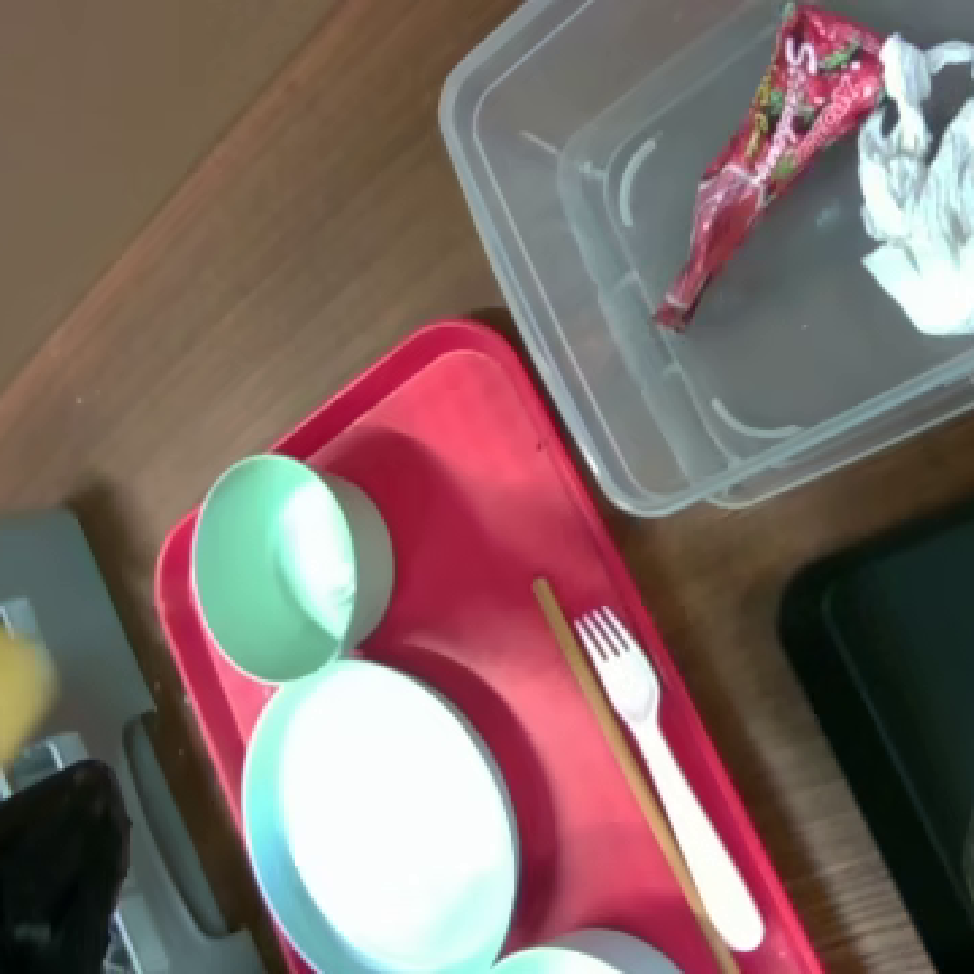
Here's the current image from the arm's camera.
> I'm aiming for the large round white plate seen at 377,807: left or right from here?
Left
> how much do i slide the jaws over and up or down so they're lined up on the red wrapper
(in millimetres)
Right by 105 millimetres; up by 72 millimetres
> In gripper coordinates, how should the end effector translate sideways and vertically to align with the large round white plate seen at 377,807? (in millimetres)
Left by 94 millimetres; down by 288 millimetres
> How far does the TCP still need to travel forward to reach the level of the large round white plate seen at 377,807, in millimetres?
289 millimetres
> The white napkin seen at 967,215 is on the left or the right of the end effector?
Right
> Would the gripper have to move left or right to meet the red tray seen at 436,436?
Left
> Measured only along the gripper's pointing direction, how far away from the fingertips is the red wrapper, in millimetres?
305 millimetres
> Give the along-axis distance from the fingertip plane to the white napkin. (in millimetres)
239 millimetres
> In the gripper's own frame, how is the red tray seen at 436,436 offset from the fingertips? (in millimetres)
Left by 59 millimetres; down by 96 millimetres; forward by 353 millimetres
